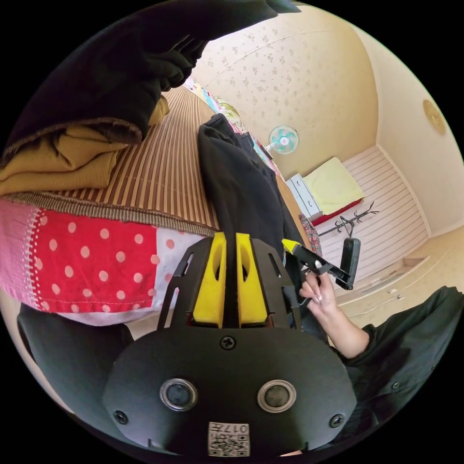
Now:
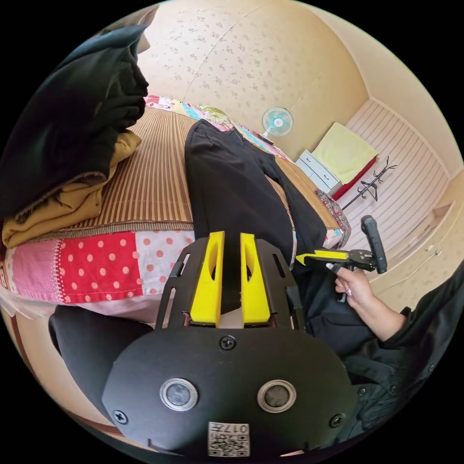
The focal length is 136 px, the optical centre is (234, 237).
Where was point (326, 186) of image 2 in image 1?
[308, 212]
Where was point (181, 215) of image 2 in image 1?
[208, 218]
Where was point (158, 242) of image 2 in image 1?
[182, 247]
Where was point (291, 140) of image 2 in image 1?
[288, 160]
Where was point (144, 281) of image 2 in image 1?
[157, 292]
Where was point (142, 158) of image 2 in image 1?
[165, 132]
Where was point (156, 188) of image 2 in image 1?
[181, 175]
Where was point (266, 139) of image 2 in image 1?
[267, 152]
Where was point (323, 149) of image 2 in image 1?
[315, 177]
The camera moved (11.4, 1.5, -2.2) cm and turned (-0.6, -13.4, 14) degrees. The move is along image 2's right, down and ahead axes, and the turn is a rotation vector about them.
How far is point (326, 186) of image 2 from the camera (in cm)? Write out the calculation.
Same point in image 1: (308, 212)
Lens distortion: too large to triangulate
Estimated depth ≈ 235.4 cm
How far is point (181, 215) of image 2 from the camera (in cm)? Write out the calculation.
Same point in image 1: (208, 218)
Lens distortion: small
Without the rotation = (208, 218) rotated by (0.6, 13.4, -14) degrees = (236, 220)
Disparity in x = 236 − 181 = 55 px
Pixels from centre = 236 − 234 = 2 px
Depth = (focal length × move right − pixels from centre × move ahead) ÷ disparity = (136 × 11.4 − 2 × (-2.2)) ÷ 55 = (1550.4 − (-4.4)) ÷ 55 = 1554.8 ÷ 55 = 28.3 cm
